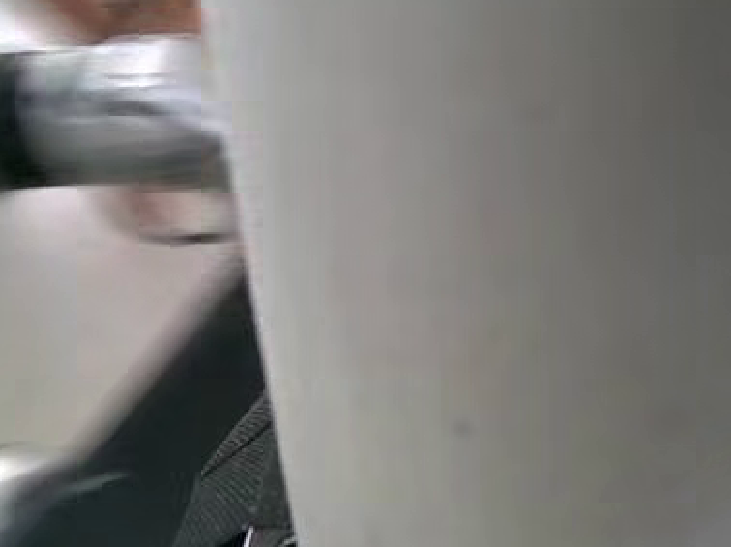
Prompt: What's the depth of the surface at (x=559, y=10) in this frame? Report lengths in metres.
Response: 0.037 m

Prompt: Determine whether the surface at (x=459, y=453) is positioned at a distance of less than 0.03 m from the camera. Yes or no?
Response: no

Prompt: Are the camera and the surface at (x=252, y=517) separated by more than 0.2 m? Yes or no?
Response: no

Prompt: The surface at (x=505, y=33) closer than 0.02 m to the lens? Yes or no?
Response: no

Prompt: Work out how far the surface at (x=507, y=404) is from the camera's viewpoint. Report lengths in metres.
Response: 0.049 m

